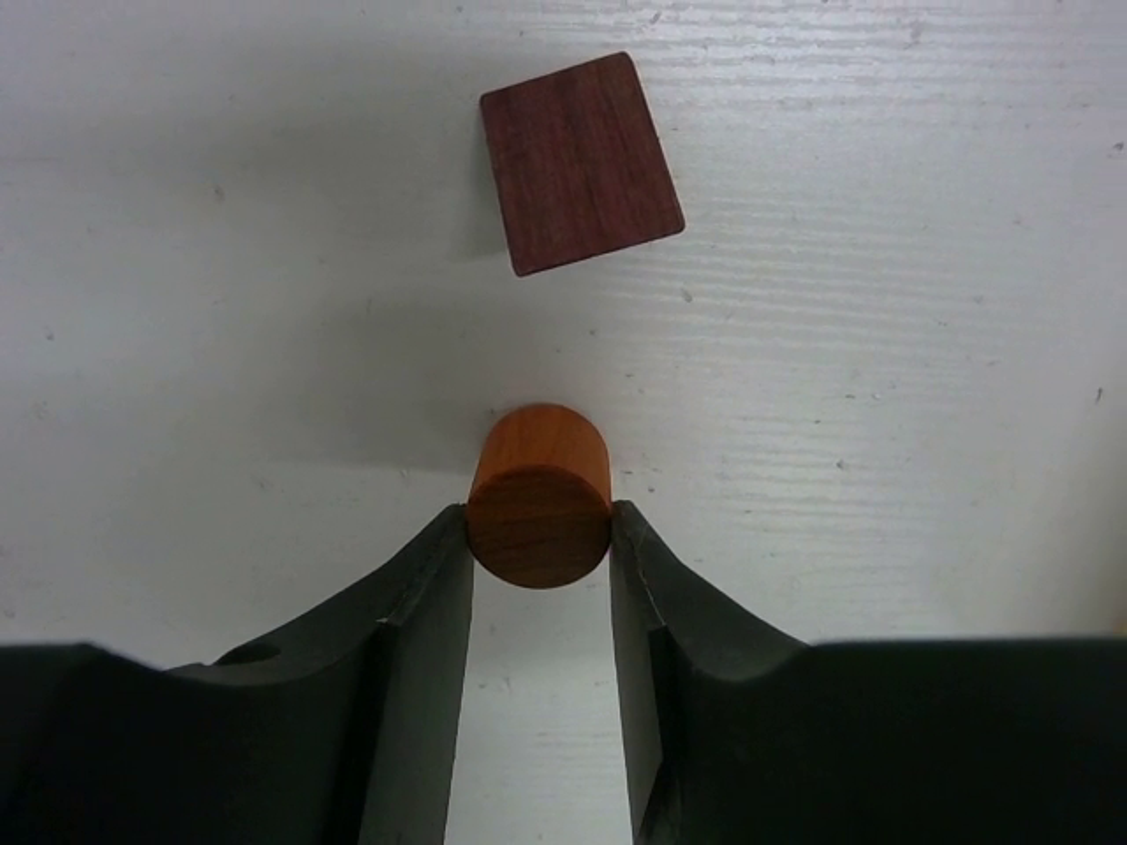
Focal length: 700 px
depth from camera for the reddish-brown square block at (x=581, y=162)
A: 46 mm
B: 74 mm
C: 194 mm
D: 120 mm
D: 120 mm
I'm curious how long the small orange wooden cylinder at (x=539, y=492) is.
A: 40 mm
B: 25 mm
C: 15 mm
A: 40 mm
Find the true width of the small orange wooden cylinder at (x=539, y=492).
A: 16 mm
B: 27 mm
B: 27 mm
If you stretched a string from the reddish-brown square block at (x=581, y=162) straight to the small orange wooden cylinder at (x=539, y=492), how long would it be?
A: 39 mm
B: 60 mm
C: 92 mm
B: 60 mm
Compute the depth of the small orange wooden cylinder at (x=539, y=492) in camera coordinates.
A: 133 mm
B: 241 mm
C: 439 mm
A: 133 mm
